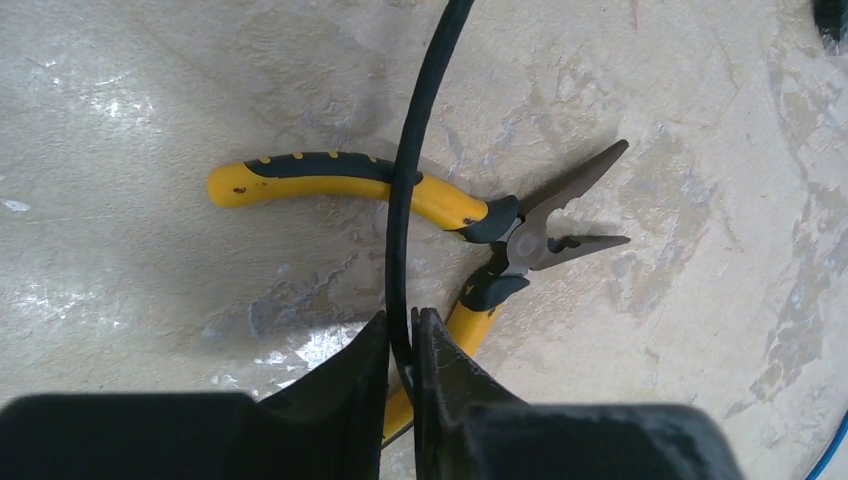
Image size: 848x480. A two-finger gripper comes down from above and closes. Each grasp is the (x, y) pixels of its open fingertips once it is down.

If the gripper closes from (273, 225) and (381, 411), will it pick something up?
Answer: No

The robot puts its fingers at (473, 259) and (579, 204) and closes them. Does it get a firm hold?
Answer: No

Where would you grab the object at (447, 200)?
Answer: [[461, 356], [472, 145]]

